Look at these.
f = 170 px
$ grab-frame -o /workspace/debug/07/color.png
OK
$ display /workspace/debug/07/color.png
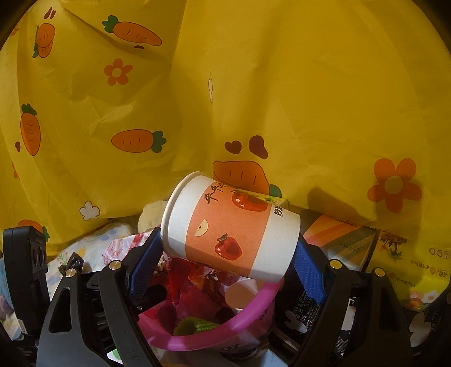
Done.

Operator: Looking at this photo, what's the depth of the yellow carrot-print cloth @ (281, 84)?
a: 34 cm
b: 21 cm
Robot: b
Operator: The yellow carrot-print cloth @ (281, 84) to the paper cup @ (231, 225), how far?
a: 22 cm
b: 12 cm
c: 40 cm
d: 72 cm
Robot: a
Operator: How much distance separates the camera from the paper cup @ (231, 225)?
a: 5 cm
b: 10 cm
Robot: b
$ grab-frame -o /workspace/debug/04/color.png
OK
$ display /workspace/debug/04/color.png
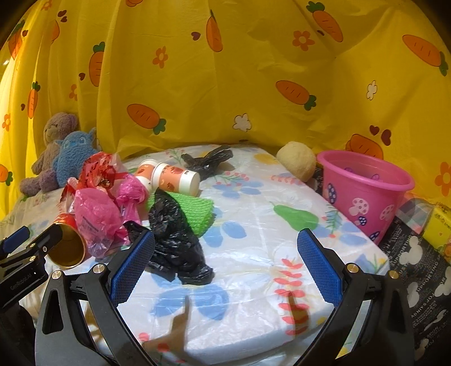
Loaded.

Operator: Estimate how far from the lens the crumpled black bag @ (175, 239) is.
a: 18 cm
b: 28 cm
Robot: a
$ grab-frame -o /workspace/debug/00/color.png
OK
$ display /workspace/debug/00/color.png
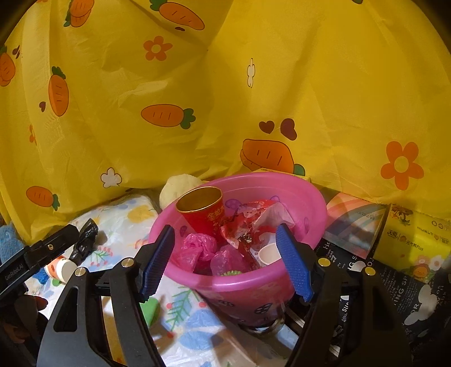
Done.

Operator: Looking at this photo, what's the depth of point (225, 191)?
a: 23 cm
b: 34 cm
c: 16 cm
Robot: b
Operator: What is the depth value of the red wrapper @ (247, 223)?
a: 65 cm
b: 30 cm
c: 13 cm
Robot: b
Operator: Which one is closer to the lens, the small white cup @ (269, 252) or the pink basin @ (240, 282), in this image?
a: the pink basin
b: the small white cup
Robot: a
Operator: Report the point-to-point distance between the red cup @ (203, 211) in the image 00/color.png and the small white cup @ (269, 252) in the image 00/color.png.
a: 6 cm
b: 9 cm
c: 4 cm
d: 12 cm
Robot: d
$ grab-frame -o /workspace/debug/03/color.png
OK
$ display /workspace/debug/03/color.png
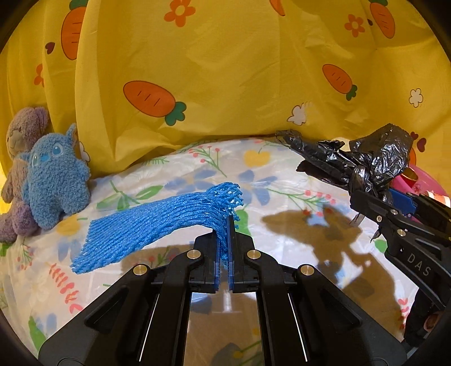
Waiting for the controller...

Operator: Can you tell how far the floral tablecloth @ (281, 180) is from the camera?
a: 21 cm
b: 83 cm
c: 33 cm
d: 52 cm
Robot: c
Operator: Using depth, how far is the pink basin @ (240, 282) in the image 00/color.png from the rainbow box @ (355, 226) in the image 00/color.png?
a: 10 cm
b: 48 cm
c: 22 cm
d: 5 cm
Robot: c
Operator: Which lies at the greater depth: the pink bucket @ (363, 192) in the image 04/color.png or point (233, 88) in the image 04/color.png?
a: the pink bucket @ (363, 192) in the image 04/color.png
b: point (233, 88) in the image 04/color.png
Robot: b
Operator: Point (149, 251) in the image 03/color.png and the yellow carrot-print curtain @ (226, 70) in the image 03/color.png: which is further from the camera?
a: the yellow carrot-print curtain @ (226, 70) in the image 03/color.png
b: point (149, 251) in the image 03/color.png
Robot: a
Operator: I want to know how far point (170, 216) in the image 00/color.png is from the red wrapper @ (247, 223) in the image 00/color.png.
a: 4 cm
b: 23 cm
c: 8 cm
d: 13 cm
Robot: d
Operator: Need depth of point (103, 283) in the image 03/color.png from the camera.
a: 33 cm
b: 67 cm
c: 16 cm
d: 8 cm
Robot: c
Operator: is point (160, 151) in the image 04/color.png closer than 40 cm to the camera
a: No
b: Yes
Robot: a
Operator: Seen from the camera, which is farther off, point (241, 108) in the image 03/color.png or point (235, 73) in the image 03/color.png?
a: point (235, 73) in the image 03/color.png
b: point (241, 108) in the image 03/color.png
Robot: b
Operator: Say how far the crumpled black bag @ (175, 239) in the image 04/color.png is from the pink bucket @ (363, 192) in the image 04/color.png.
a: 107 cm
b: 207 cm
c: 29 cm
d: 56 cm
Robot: c
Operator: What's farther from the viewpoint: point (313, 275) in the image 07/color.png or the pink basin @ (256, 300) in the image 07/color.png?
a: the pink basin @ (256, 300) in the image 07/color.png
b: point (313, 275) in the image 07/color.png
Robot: a
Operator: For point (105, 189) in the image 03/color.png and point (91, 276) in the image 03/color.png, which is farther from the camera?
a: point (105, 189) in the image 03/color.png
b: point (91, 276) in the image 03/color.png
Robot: a
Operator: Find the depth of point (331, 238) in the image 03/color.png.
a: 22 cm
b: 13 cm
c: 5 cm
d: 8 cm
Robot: a
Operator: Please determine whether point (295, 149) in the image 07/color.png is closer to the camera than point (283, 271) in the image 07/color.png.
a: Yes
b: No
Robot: b
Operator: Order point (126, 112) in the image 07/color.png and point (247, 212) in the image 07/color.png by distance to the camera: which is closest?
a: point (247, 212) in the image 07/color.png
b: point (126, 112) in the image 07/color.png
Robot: a
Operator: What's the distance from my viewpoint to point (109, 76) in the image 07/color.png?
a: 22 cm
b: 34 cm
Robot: b
